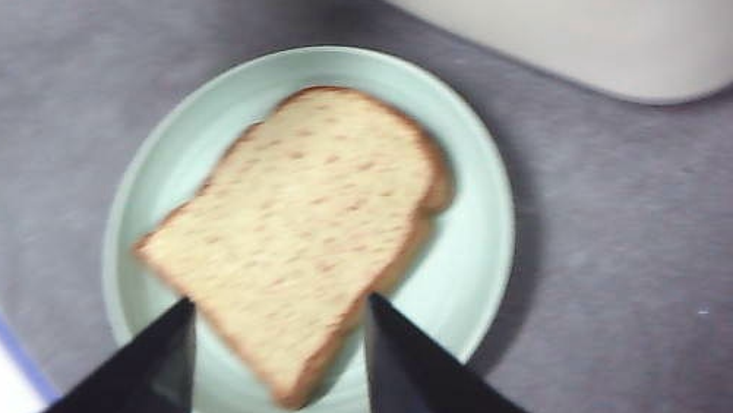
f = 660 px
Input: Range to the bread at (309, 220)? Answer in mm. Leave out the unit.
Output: 312
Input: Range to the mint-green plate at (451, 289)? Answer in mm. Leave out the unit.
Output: 298
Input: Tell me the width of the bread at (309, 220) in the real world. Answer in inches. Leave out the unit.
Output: 5.3
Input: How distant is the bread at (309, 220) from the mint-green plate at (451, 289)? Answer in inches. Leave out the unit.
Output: 2.8
